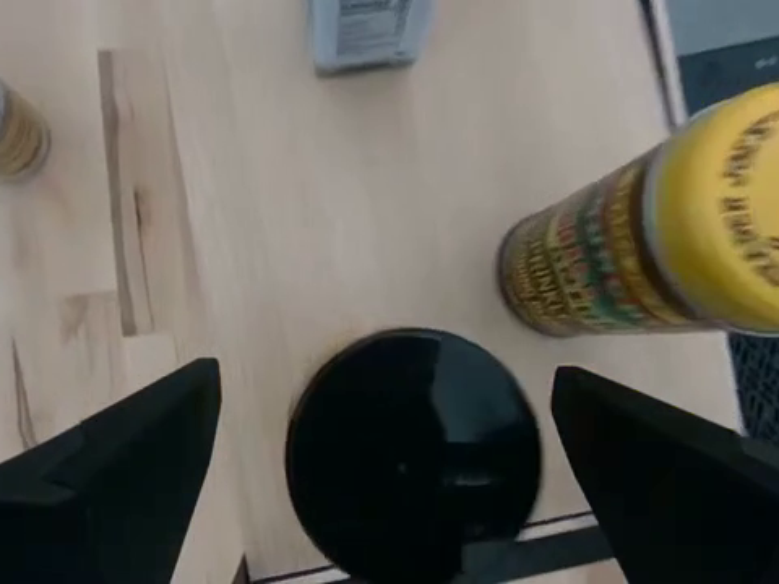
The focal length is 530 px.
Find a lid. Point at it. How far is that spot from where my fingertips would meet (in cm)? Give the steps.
Where the fingertips would meet: pixel (392, 387), depth ~ 10.9 cm
Lid: pixel (753, 213), depth ~ 9.8 cm
Forward = object depth - fingertip depth = 9.8 - 10.9 = -1.1 cm
Right of the fingertips ~ 6.7 cm
Down from the fingertips ~ -3.4 cm
Straight-line distance = sqrt(forward**2 + right**2 + down**2) = sqrt((-1.1)**2 + 6.7**2 + (-3.4)**2) = 7.6 cm
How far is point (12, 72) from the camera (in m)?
0.35
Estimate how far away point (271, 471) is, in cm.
19.5
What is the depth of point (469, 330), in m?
0.20
